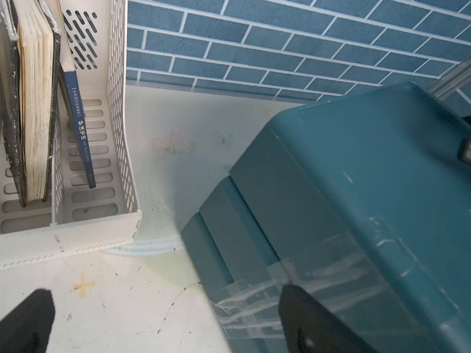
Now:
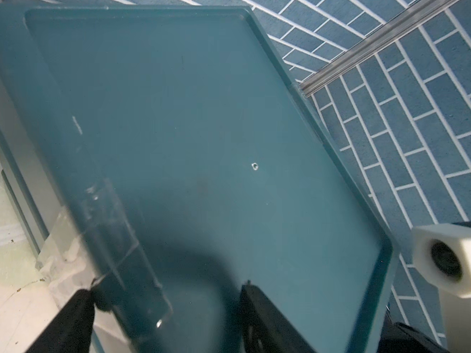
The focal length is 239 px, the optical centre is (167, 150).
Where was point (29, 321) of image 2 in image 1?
[196, 316]
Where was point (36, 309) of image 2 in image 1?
[199, 307]
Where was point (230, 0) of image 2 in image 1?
[316, 44]
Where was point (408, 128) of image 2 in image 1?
out of view
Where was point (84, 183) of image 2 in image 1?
[316, 156]
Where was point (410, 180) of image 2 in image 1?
out of view
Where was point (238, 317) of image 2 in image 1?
moved
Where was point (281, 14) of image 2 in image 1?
[368, 45]
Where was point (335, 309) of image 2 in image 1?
out of view
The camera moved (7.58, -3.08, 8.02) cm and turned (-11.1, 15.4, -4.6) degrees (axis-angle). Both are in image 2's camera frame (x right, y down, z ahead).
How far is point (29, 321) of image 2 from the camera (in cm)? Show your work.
Same point in image 1: (196, 316)
Lens distortion: small, but non-square pixels can throw off triangulation
Depth ≈ 23.4 cm
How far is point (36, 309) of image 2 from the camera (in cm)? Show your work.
Same point in image 1: (199, 307)
Lens distortion: small, but non-square pixels can throw off triangulation
Depth ≈ 23.9 cm
